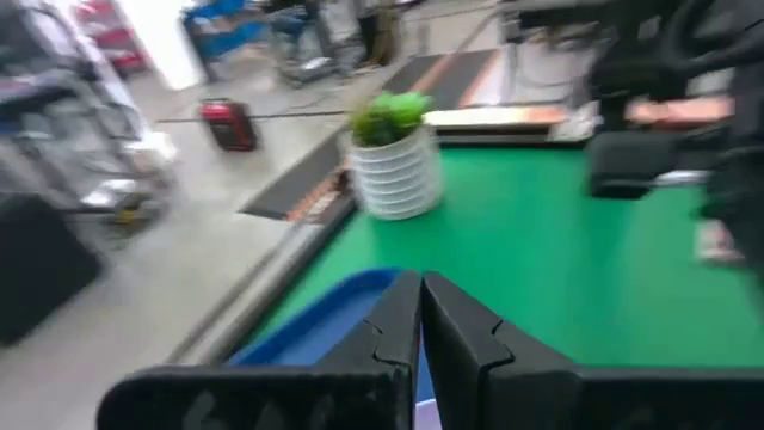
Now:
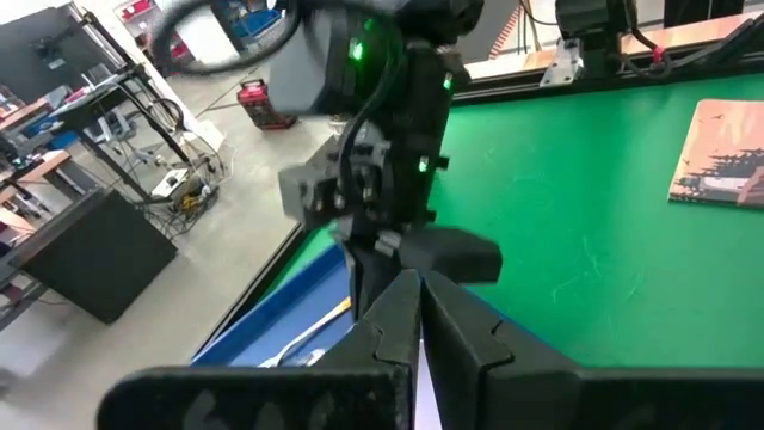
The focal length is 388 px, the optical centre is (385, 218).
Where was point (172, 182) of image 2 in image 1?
[108, 192]
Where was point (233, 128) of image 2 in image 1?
[188, 144]
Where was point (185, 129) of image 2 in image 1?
[135, 138]
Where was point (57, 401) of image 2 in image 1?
out of view
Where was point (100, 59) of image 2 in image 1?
[44, 50]
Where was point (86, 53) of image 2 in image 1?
[27, 41]
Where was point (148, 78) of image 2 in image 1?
[101, 78]
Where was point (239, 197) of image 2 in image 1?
[187, 216]
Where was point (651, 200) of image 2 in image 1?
[682, 259]
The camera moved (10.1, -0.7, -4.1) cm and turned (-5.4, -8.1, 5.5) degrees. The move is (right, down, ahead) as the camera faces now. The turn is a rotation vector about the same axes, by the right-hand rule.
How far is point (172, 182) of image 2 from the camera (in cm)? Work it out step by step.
Same point in image 1: (108, 192)
Lens distortion: small
Without the rotation = (108, 192) rotated by (5.4, 8.1, -5.5) degrees = (179, 181)
Shift in x = 179 - 172 = 7 px, too small to triangulate
Estimated depth: about 350.6 cm
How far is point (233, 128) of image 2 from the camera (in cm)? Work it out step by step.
Same point in image 1: (188, 144)
Lens distortion: small
Without the rotation = (188, 144) rotated by (5.4, 8.1, -5.5) degrees = (242, 127)
Shift in x = 242 - 233 = 9 px, too small to triangulate
Estimated depth: about 436.7 cm
